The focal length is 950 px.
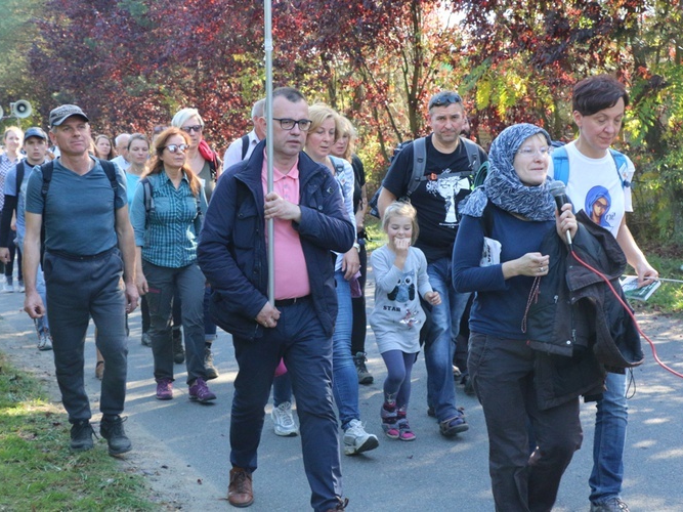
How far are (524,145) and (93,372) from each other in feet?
17.4

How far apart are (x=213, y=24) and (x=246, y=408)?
1290 centimetres

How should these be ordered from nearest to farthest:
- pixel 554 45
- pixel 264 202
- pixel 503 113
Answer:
pixel 264 202 → pixel 554 45 → pixel 503 113

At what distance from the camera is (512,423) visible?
13.3 feet

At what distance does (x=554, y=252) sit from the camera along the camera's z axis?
13.0 ft

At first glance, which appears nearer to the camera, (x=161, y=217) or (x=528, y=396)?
(x=528, y=396)

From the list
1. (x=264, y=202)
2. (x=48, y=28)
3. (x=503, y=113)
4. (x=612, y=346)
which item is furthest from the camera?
(x=48, y=28)

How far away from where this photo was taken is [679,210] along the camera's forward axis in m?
13.8

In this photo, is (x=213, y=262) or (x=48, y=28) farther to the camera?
(x=48, y=28)

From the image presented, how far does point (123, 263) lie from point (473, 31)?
7.37 meters

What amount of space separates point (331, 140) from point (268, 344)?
205cm

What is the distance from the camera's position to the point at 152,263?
283 inches

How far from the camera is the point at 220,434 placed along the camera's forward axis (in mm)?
6395

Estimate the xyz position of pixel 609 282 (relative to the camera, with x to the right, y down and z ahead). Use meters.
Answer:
(1.11, 0.11, 3.92)

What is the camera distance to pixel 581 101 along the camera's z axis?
460 centimetres

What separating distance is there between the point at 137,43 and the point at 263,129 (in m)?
15.3

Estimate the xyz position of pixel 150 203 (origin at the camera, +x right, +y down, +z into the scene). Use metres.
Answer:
(-1.46, -0.40, 7.22)

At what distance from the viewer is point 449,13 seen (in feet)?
49.6

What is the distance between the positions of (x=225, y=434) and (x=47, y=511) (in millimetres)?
1769

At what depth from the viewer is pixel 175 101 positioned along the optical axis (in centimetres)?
2100

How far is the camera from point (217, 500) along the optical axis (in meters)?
5.12

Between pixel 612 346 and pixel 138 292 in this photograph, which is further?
pixel 138 292

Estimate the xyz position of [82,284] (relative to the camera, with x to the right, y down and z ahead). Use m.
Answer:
(-1.56, 0.17, 5.70)
